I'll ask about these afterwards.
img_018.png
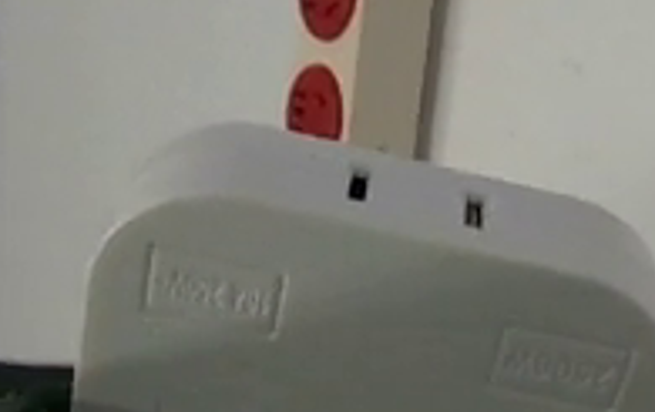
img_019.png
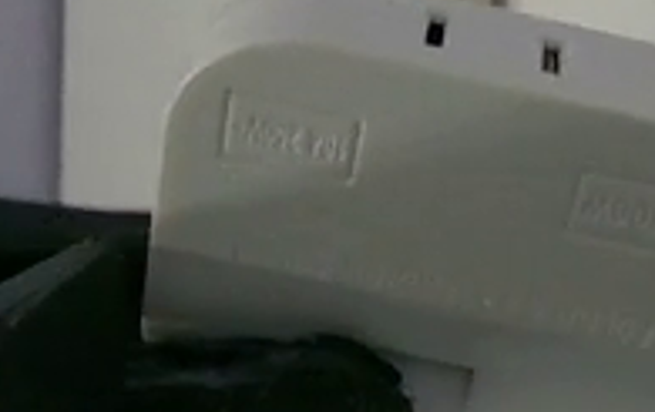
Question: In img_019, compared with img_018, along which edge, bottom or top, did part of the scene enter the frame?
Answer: bottom

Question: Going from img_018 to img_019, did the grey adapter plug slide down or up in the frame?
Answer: up

